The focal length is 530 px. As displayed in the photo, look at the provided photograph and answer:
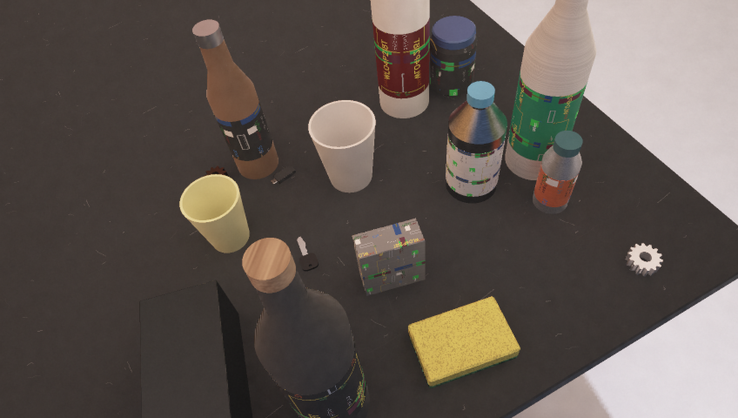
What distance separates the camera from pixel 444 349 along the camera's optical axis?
1.865ft

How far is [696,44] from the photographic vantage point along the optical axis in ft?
6.692

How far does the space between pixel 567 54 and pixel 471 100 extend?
0.109 m

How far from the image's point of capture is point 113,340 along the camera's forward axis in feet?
2.083

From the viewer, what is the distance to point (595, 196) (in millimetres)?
696

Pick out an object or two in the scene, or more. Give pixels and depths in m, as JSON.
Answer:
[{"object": "key", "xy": [306, 257], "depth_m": 0.675}, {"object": "bottle", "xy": [236, 105], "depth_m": 0.652}, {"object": "sponge", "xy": [462, 341], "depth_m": 0.572}, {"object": "cup", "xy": [345, 131], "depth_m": 0.727}]

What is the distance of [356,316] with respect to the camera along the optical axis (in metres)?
0.626

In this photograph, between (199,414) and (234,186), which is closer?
(199,414)

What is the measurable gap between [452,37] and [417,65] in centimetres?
6.8

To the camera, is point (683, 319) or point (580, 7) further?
point (683, 319)

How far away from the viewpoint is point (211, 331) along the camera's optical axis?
53.6 centimetres

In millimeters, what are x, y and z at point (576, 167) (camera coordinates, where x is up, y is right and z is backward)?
(48, 241, -620)

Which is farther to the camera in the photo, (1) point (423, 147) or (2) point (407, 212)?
(1) point (423, 147)

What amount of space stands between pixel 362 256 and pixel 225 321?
16.0 cm

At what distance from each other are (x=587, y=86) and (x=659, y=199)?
1.415m

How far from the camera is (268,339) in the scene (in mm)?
386

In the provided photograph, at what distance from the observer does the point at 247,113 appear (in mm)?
669

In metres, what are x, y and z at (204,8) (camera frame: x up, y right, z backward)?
(0.386, -0.317, -1.027)
